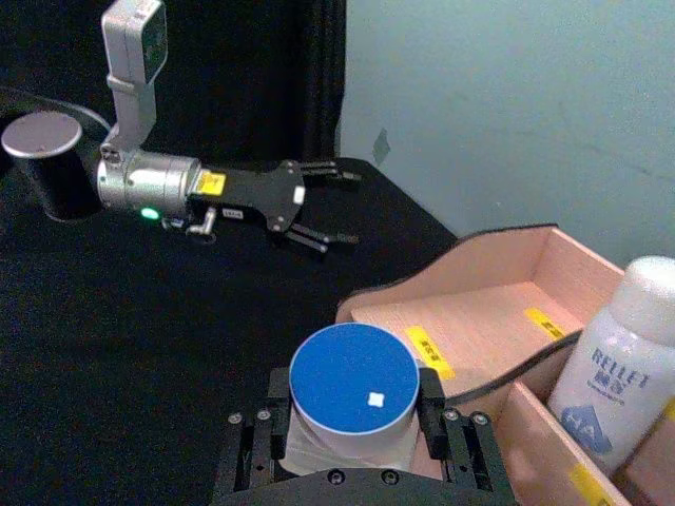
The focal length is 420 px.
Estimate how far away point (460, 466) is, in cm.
12.0
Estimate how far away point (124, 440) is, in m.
0.302
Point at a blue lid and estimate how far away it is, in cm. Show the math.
Position in the image: (354, 374)
Opposite edges: (290, 378), (418, 378)
Size in pixels = 418 - 290 = 128 px
Physical size ≈ 4.6 cm
Distance = focal length · physical size / size in pixels = 420 · 4.6 / 128 = 15.1 cm
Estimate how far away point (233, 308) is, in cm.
43.9
